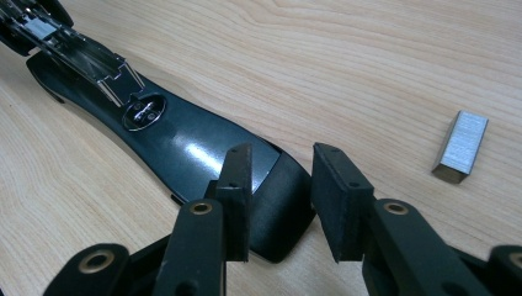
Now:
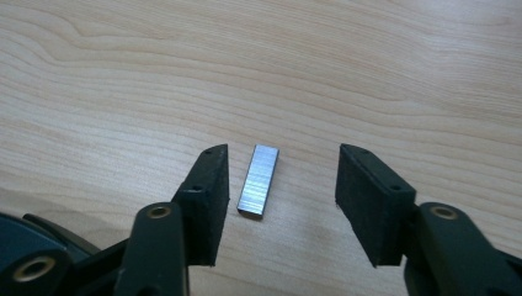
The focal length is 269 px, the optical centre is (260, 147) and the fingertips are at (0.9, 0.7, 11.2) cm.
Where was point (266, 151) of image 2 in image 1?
[473, 119]
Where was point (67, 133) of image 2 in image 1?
[264, 76]
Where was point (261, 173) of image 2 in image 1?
[467, 139]
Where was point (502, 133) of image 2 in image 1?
out of view
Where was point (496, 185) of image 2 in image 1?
out of view
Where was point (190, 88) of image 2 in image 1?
[378, 56]
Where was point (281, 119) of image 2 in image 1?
[480, 96]
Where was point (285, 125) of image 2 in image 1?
[486, 102]
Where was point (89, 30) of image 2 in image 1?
[284, 2]
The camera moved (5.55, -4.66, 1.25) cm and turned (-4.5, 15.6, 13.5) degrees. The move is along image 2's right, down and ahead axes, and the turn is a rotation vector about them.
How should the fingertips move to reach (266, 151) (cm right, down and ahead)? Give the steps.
Same point in image 1: (473, 119)
Lens distortion: small
Without the rotation = (473, 119) rotated by (4.5, -15.6, -13.5) degrees = (363, 68)
Parallax in x = 363 - 266 = 97 px
Pixels from centre = 363 - 260 = 103 px
Depth = (focal length * move right - pixels from centre * move ahead) / parallax = (269 * 5.55 - 103 * 1.25) / 97 = (1492.95 - 128.75) / 97 = 1364.2 / 97 = 14.1 cm
Right of the camera = (x - centre x) * depth / focal length = (266 - 260) * 14.1 / 269 = 0.3 cm
Down from the camera = (y - centre y) * depth / focal length = (151 - 147) * 14.1 / 269 = 0.2 cm
Offset = (right, down, depth) - fingertips = (0.3, 0.2, 14.1) - (0.9, 0.7, 11.2) = (-0.6, -0.5, 2.9) cm
Is that point where the fingertips would close? no
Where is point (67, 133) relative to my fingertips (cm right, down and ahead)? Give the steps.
Same point in image 1: (264, 76)
Lens distortion: small
Without the rotation = (264, 76) rotated by (4.5, -15.6, -13.5) degrees = (168, 59)
Parallax in x = 168 - 67 = 101 px
Pixels from centre = 168 - 260 = -92 px
Depth = (focal length * move right - pixels from centre * move ahead) / parallax = (269 * 5.55 - (-92) * 1.25) / 101 = (1492.95 - (-115)) / 101 = 1607.95 / 101 = 15.9 cm
Right of the camera ~ -11.6 cm
Down from the camera ~ -0.8 cm
Offset = (right, down, depth) - fingertips = (-11.6, -0.8, 15.9) - (0.9, 0.7, 11.2) = (-12.5, -1.5, 4.7) cm
Is that point where the fingertips would close? no
